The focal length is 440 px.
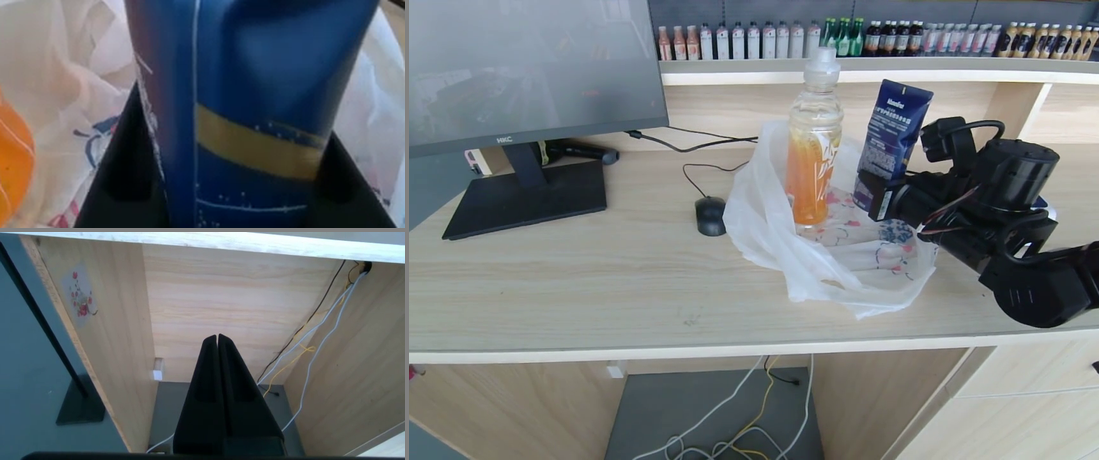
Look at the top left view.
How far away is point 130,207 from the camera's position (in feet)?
0.257

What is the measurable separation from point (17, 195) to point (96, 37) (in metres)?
0.093

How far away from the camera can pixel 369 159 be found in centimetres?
15.2

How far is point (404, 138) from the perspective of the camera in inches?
5.88

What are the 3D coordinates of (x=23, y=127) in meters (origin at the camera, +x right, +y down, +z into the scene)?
(-0.068, 0.005, 0.163)

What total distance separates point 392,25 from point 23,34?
0.677ft

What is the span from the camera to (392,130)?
5.99 inches

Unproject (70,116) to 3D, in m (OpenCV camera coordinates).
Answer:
(-0.062, 0.001, 0.200)

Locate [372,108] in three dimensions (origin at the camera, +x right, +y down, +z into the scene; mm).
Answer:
(61, -2, 160)

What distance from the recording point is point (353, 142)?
0.534ft

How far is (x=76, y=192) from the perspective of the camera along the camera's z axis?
0.587ft

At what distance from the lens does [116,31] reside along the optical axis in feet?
0.704

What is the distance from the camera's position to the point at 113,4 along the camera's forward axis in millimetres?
205

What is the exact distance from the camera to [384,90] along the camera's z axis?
0.160 m

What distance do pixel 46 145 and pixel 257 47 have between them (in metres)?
0.157

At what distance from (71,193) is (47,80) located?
0.060 metres
